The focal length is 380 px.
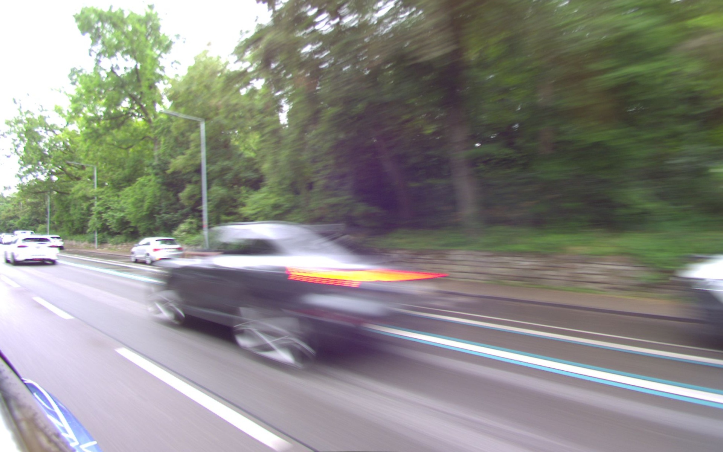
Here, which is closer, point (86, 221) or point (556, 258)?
point (556, 258)

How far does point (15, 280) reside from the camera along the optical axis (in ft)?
39.8

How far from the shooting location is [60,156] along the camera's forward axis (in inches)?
1611

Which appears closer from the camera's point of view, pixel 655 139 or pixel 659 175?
pixel 655 139

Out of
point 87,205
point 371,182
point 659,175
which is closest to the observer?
point 659,175

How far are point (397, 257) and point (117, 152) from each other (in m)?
44.1

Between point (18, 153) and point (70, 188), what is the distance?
637 centimetres

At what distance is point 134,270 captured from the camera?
53.4ft

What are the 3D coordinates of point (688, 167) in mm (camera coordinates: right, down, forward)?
(11095, -1871, 12513)

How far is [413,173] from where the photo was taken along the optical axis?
20083mm

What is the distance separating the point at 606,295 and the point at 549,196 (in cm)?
591

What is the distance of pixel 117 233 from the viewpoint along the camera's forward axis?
38.7 metres

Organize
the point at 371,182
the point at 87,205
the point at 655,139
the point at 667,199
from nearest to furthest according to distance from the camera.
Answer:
1. the point at 655,139
2. the point at 667,199
3. the point at 371,182
4. the point at 87,205

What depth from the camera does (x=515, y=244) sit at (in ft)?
36.4

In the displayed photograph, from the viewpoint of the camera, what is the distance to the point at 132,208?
1140 inches

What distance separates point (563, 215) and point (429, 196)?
7085 millimetres

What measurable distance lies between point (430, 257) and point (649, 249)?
8369mm

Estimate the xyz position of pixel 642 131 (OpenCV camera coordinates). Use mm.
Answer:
(7386, -2332, 9670)

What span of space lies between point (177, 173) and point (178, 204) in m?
2.51

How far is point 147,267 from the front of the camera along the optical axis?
59.7 ft

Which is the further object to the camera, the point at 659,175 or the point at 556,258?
the point at 659,175

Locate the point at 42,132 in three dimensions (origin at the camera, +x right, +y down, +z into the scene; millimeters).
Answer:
(-38337, -11031, 45918)

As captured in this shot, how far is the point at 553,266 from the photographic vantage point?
33.7 ft
